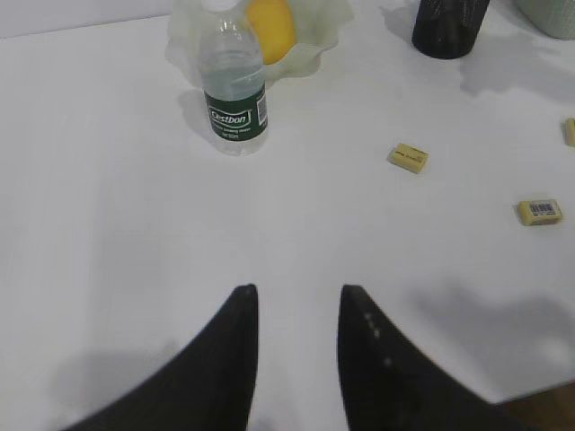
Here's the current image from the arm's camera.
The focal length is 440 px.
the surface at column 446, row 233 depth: 405 millimetres
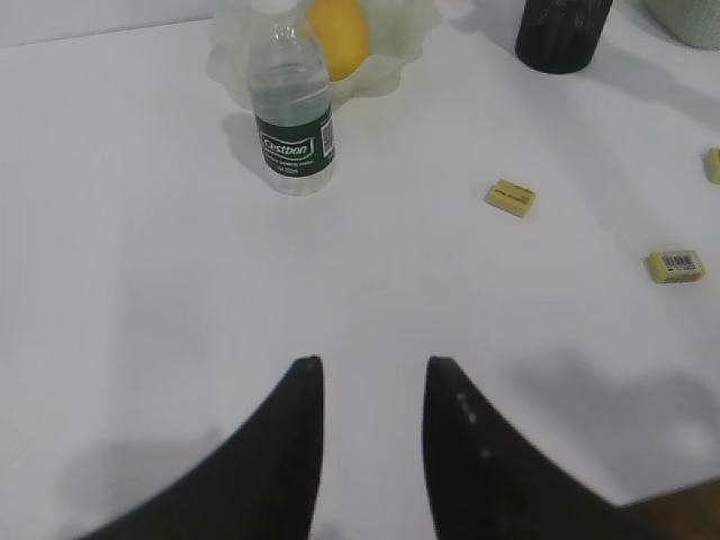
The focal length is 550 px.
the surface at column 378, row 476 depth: 331 millimetres
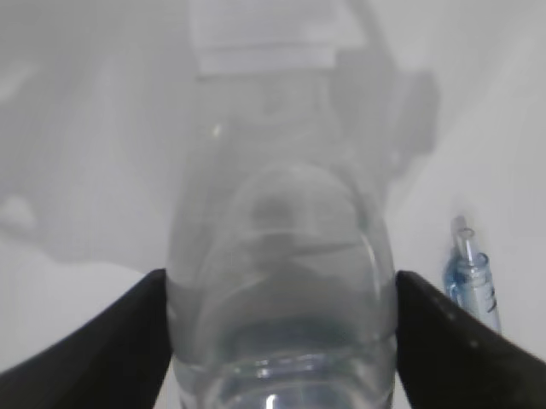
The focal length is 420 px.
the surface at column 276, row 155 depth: 123 millimetres
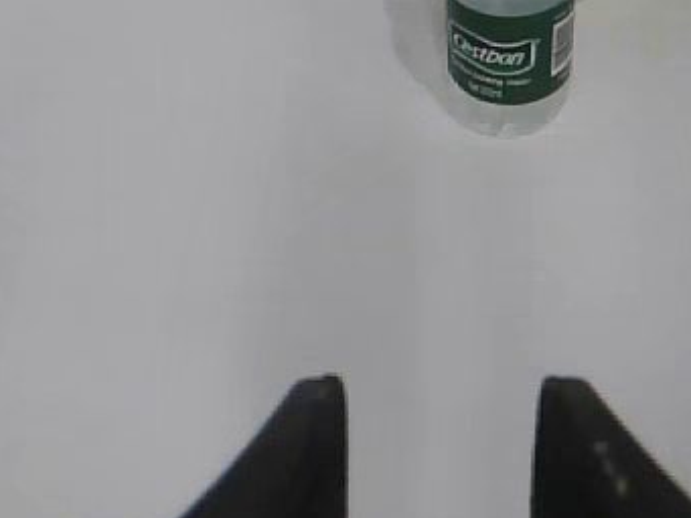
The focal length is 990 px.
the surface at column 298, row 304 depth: 422 millimetres
